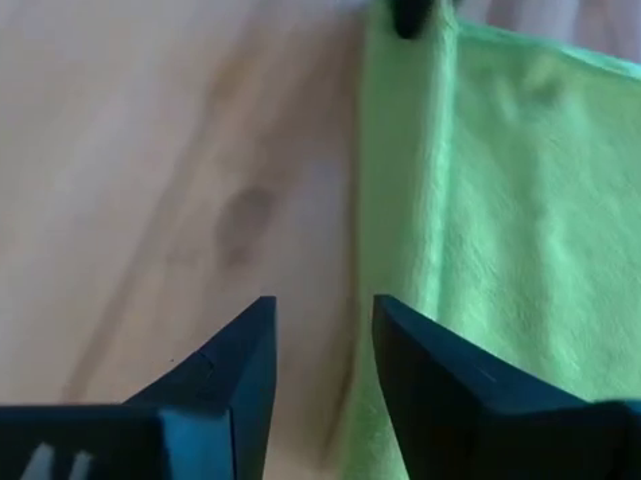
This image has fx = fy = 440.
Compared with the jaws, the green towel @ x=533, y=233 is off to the right.
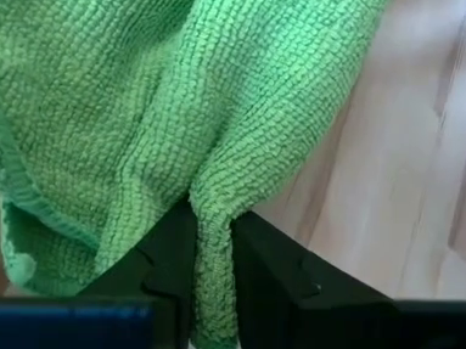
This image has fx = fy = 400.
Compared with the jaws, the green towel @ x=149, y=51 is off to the left.
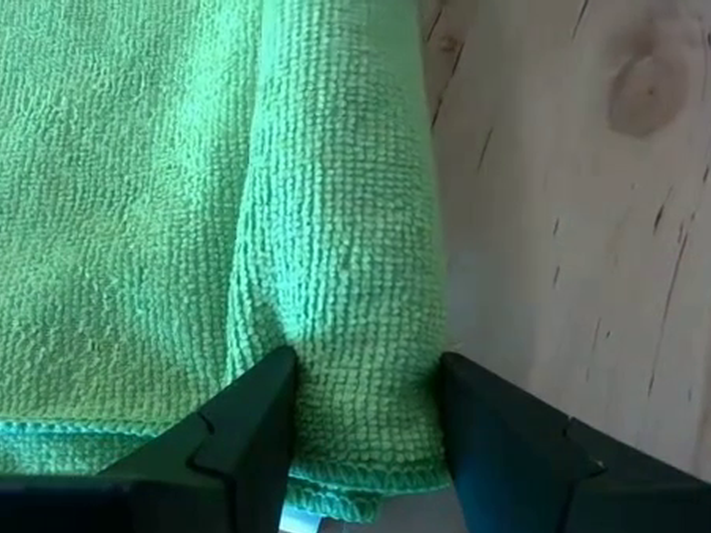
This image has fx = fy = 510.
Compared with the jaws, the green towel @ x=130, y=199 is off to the left.
